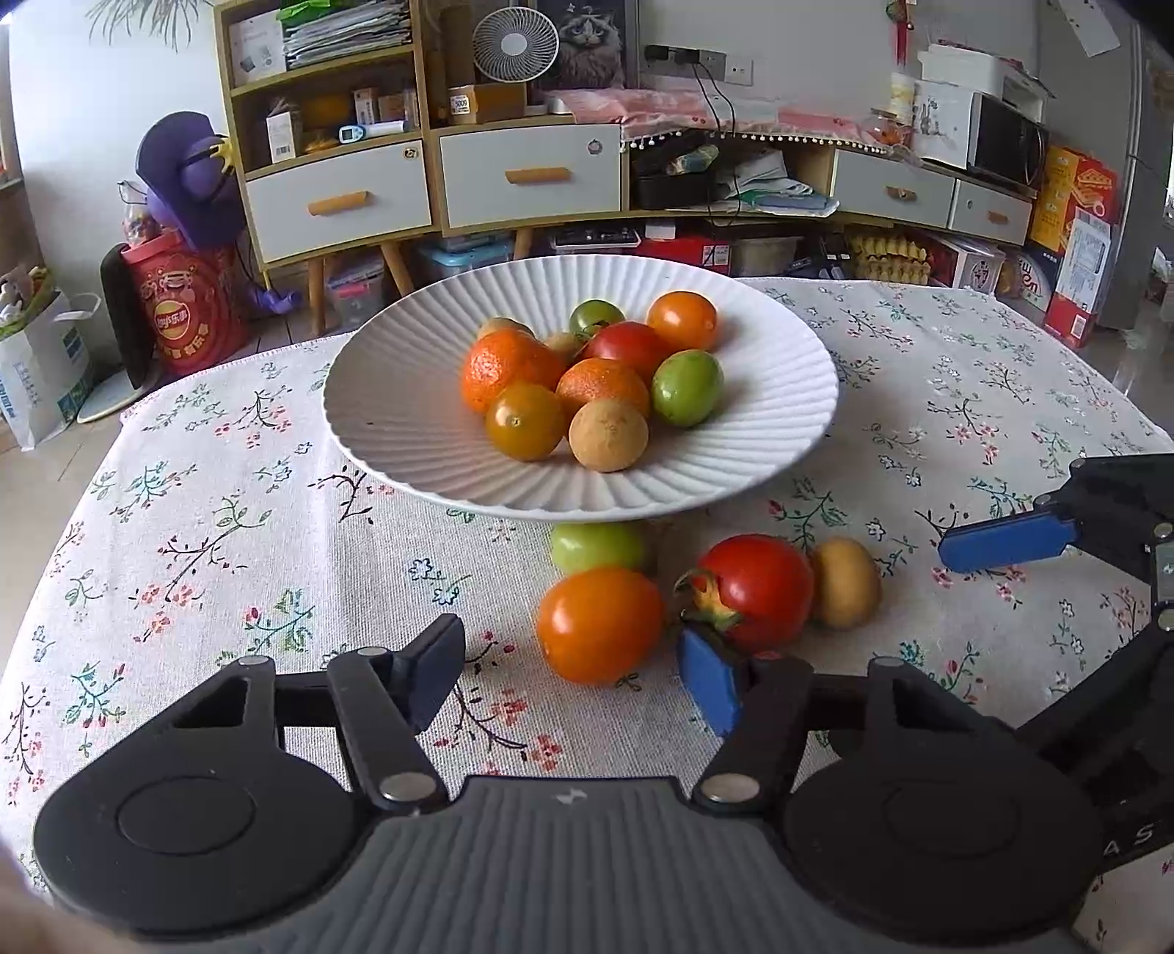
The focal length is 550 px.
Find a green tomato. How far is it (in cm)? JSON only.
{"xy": [596, 547], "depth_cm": 16.1}
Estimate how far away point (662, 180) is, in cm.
97.7
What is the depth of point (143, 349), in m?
0.938
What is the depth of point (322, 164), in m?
0.805
